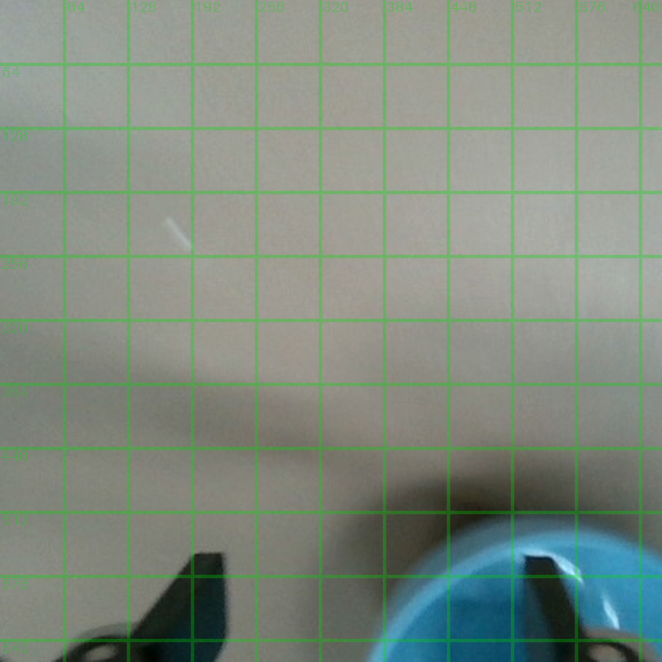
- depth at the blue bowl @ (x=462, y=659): 266 millimeters
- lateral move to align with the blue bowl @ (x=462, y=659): right: 30 millimeters
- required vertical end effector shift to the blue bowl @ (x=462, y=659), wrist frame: down: 68 millimeters
